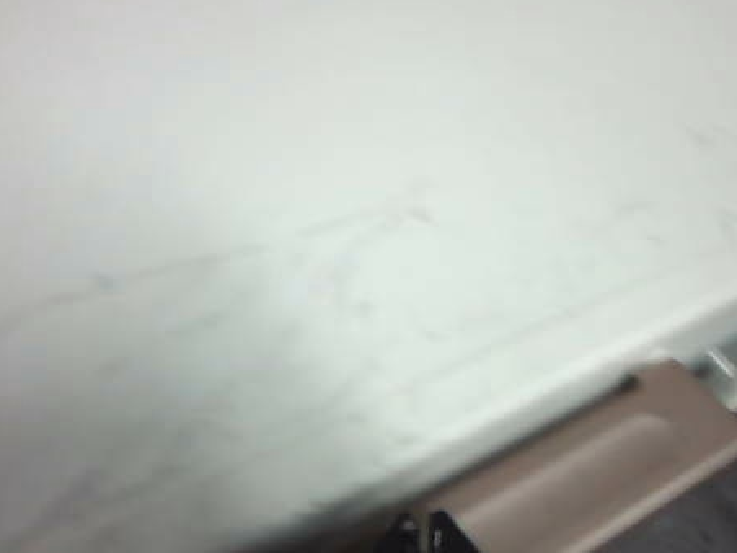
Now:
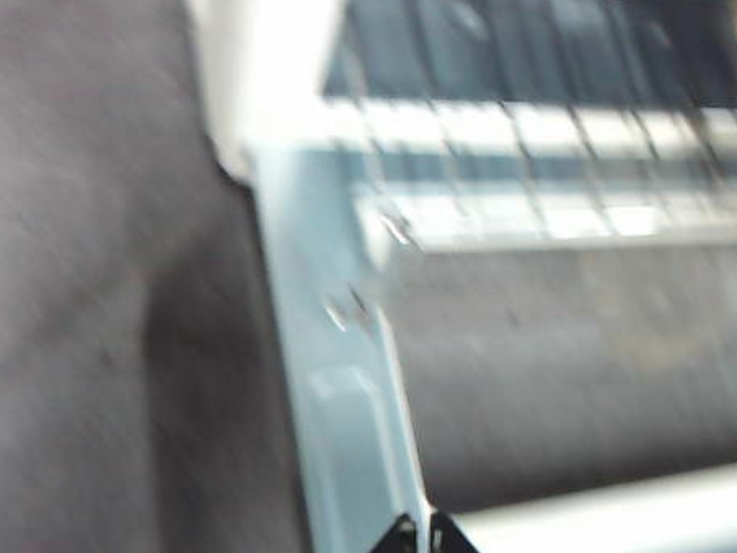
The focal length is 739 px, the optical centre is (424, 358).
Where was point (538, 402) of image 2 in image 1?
out of view
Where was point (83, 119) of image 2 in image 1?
out of view
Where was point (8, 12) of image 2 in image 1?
out of view
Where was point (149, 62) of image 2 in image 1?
out of view
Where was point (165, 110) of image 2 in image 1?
out of view
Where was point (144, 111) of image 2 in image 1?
out of view
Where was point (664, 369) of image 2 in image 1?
out of view
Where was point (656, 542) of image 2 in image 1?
out of view
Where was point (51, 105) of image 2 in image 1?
out of view
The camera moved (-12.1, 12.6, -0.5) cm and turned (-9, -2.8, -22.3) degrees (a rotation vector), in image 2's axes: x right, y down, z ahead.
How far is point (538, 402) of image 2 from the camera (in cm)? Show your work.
In image 1: out of view, so can't triangulate
Depth ≈ 28.0 cm
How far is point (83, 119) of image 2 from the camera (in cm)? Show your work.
In image 1: out of view, so can't triangulate
Depth ≈ 26.0 cm
